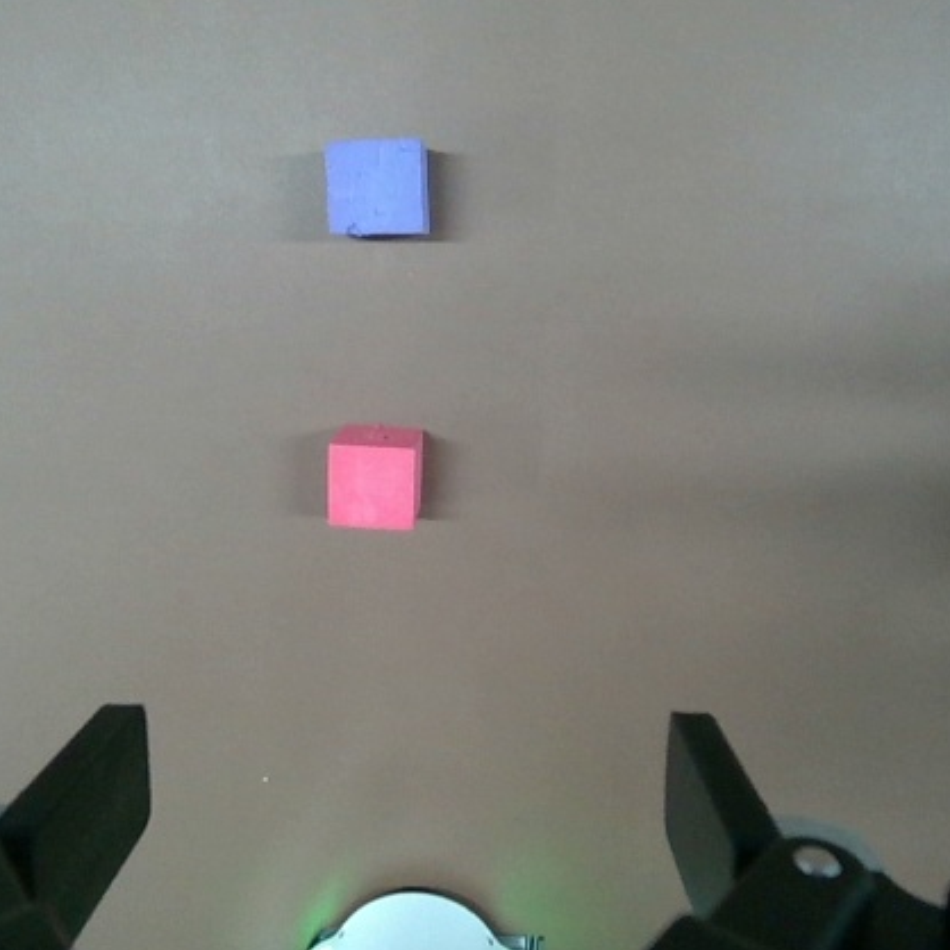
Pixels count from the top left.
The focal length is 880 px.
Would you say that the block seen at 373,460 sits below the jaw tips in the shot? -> no
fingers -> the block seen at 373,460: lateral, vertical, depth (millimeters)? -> 52 millimeters left, 3 millimeters up, 441 millimeters forward
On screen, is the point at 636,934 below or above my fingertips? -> below
